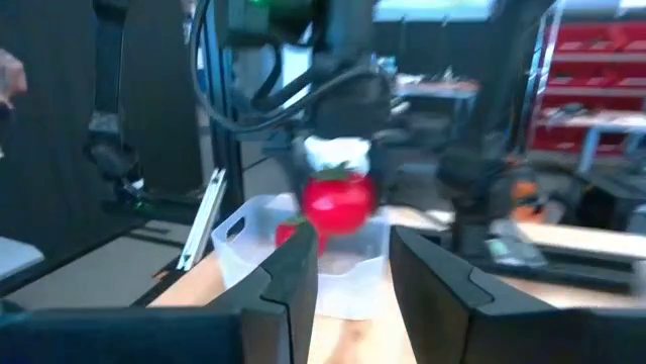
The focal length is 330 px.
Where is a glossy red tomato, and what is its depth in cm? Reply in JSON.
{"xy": [339, 201], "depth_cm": 29.4}
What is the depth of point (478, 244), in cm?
42.8
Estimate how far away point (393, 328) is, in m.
0.346
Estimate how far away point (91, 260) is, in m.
2.049
